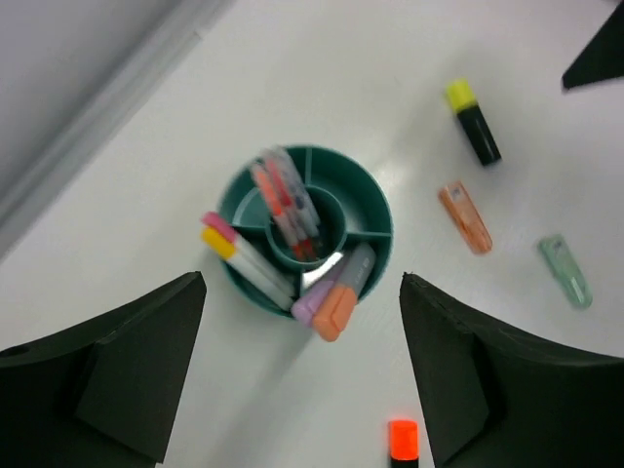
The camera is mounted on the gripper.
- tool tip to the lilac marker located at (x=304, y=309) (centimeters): 14
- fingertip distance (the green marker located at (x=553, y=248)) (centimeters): 38
